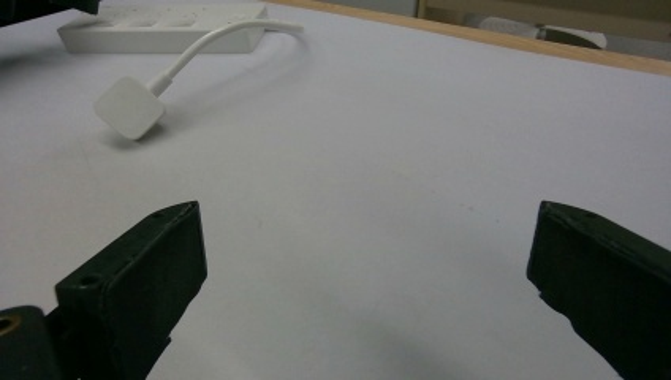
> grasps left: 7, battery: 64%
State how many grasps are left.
There are 7 grasps left.
> Tell me whether the point at <260, 217> is closer to the camera than the plug at <128, 106>.
yes
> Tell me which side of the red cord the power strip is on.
The cord isn't red; it's white.
> Could you estimate how far the point at <247, 311> is from the camera? Give it in millimetres. Tell me briefly.
154mm, roughly.
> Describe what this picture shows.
Two dark gripper fingers are held open over a pale tabletop, with a white plug on a cord and a white power strip toward the back left.
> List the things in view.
Gripper fingers, power strip, plug, cord, table
> Say how far the point at <260, 217> is from the plug at <128, 106>. Give it in millimetres. Tell me briefly.
About 136mm.
